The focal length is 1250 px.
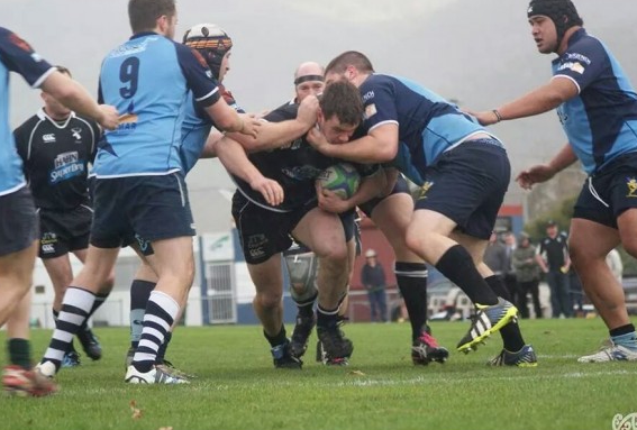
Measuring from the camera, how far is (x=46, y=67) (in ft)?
20.9

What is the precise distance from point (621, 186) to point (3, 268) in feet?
13.4

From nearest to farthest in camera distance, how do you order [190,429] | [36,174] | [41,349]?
1. [190,429]
2. [36,174]
3. [41,349]

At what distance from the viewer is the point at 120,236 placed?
25.6ft

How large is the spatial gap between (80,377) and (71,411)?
8.85 ft

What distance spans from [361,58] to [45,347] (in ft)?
24.1

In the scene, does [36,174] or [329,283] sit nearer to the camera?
[329,283]

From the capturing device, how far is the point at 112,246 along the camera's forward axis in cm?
796

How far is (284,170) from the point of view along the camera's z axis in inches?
345

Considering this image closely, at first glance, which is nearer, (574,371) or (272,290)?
(574,371)

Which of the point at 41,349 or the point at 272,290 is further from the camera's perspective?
the point at 41,349

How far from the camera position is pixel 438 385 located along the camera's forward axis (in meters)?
6.73

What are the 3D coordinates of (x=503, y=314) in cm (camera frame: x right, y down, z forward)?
(113, 61, 763)

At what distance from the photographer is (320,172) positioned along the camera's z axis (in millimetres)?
8640

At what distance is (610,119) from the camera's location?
8.41m

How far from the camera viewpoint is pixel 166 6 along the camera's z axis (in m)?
7.69

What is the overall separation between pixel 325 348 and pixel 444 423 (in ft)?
12.9

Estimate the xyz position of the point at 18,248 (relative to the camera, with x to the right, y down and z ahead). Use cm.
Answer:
(-152, 17, 632)

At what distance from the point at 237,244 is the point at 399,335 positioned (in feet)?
67.9

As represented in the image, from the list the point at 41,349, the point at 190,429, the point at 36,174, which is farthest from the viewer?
the point at 41,349

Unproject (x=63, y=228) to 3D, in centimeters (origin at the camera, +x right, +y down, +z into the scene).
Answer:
(-224, 12, 1096)

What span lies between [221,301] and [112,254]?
1068 inches

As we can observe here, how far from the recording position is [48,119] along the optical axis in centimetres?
1066
